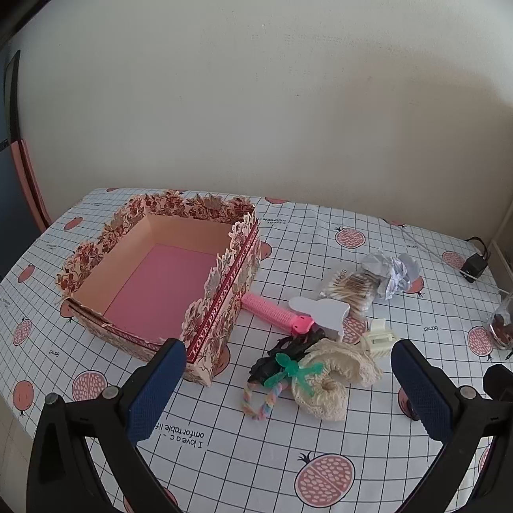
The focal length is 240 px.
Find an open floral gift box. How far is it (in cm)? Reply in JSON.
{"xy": [225, 312], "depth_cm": 27.3}
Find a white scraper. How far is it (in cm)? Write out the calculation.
Pixel: (320, 312)
Edges: (293, 310), (343, 322)
Apparent size = √((343 − 293)² + (322 − 310)²) = 51 px
Actual size ≈ 6.9 cm
Depth = focal length × actual size ÷ apparent size = 240 × 6.9 ÷ 51 = 32.5 cm
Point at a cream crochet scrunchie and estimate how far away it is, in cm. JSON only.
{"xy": [336, 375], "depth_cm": 26.3}
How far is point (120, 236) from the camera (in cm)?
32.8
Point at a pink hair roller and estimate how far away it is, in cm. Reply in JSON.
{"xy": [273, 314], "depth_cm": 31.7}
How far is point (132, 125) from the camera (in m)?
0.543
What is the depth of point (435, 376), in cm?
7.1
